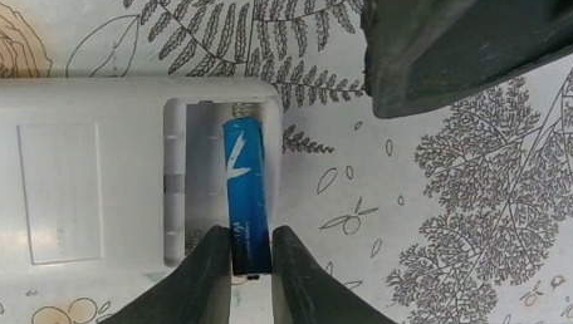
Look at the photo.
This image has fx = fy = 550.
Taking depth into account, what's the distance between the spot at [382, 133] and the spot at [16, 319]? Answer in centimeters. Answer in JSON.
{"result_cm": 12.8}
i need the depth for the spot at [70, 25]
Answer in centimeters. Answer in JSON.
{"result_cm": 13.5}
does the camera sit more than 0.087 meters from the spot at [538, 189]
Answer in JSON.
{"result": true}
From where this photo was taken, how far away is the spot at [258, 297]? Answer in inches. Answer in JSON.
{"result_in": 7.3}
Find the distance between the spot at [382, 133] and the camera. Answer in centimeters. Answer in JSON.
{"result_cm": 17.9}
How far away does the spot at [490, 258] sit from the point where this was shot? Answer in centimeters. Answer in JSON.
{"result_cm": 21.7}
